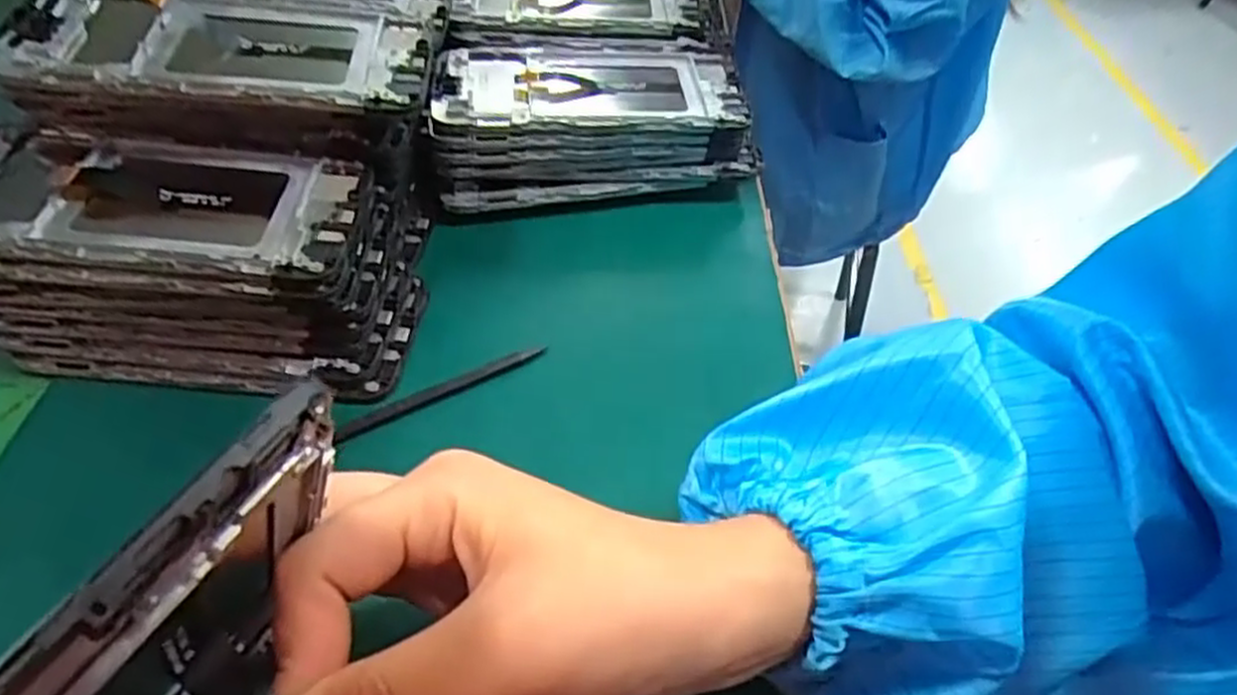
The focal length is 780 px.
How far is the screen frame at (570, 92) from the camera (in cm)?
40.3
